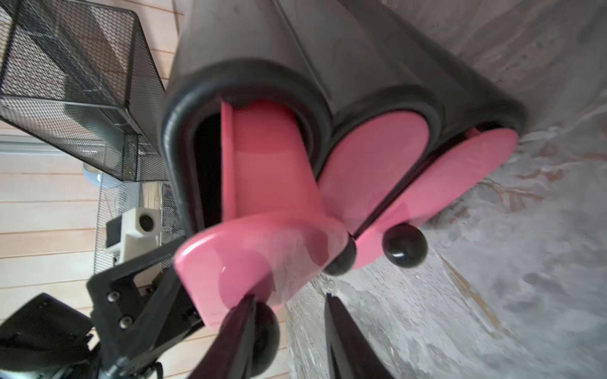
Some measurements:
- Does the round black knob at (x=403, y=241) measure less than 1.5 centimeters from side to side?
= No.
